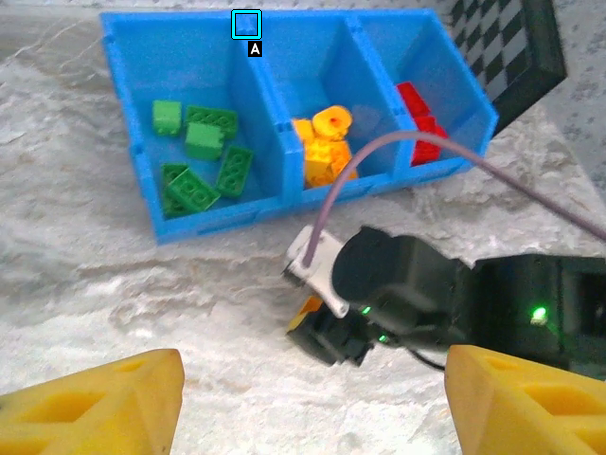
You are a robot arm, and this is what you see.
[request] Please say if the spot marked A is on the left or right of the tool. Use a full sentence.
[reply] Horizontally, the spot marked A is offset from the gripper to the left.
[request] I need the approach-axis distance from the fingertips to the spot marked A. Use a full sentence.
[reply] The axial distance from the jaws to the spot marked A is 16.9 inches.
